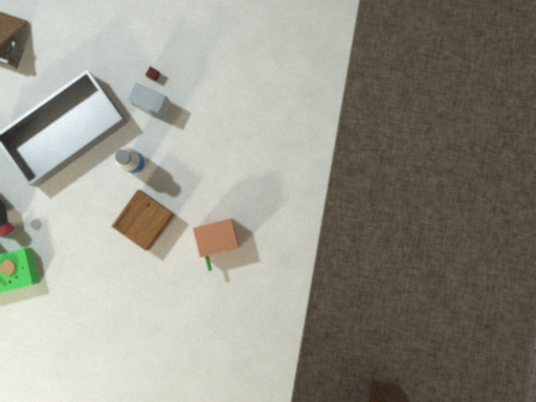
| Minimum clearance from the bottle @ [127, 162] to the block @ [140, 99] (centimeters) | 9.3 |
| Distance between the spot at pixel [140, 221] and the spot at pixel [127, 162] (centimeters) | 13.7 |
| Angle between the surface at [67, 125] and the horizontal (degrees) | 0 |
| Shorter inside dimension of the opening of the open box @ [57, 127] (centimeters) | 12.3 |
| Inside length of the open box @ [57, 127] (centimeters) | 23.9 |
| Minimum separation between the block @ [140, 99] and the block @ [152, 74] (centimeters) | 2.8 |
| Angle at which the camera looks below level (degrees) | 87 |
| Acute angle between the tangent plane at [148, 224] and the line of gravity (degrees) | 90 |
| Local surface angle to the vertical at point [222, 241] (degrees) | 90 |
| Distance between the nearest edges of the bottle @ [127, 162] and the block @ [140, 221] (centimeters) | 3.9 |
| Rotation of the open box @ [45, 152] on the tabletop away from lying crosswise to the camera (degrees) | 36 |
